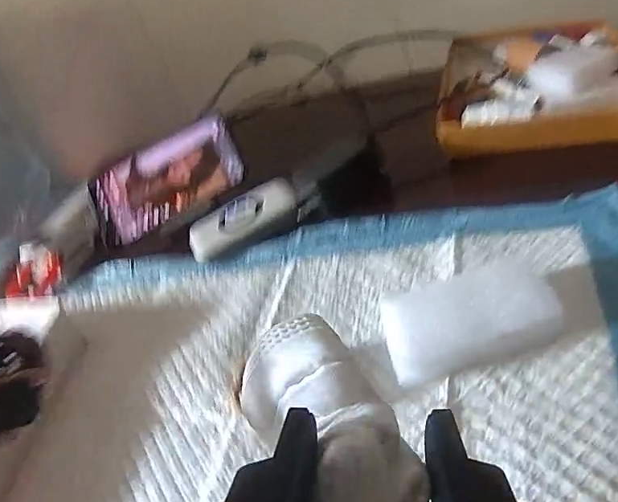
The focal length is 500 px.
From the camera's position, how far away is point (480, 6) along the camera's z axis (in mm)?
571

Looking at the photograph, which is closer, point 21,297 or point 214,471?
point 214,471

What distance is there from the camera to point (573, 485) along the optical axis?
165mm

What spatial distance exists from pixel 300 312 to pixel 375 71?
0.473 meters

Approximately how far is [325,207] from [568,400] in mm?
241

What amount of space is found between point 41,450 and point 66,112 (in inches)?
29.77

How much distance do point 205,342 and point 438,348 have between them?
0.166 metres

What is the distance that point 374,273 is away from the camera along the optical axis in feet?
1.048

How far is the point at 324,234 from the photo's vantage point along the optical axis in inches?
14.73

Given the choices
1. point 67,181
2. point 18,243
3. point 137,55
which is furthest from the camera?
point 67,181

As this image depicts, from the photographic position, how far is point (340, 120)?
56.9cm

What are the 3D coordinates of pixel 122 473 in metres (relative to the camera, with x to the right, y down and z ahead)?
(-0.115, 0.129, 0.261)

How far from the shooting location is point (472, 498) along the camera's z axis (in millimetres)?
76

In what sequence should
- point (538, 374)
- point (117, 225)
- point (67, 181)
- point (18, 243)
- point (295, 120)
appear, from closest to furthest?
point (538, 374)
point (117, 225)
point (295, 120)
point (18, 243)
point (67, 181)

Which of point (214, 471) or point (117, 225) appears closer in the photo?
point (214, 471)

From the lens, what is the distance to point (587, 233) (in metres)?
0.276

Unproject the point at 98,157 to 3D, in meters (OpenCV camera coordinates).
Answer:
(-0.422, -0.192, 0.918)

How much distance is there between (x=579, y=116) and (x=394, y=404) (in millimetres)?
276

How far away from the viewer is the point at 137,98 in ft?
2.659

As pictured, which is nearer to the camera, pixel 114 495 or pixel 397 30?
pixel 114 495

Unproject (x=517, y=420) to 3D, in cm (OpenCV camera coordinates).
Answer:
(9.4, 7.6, 20.1)

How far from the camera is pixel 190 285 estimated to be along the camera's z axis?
39.3cm

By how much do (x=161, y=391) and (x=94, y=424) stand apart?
58 mm
